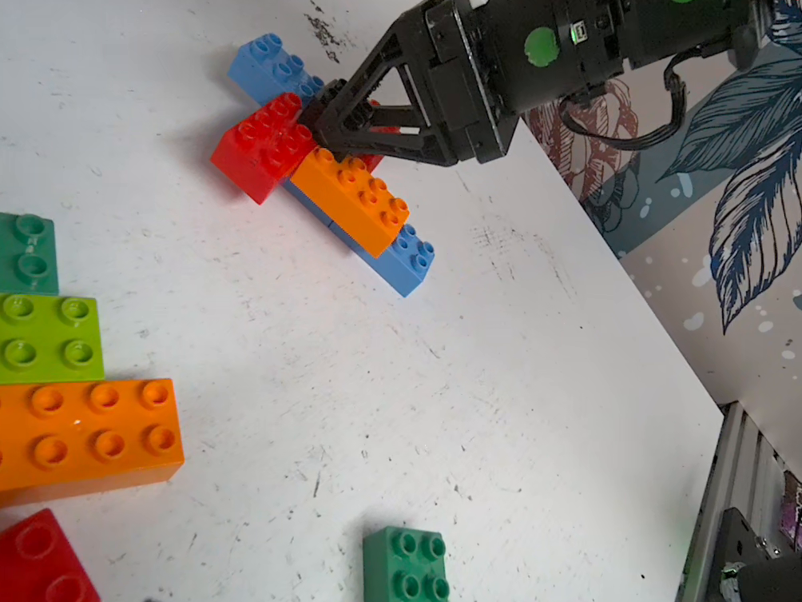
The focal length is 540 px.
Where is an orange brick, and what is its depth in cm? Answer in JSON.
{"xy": [43, 441], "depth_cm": 16.5}
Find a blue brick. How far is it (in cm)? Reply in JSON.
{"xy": [267, 72], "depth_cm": 31.2}
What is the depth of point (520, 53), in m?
0.241
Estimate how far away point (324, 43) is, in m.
0.438
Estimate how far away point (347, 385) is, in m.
0.282
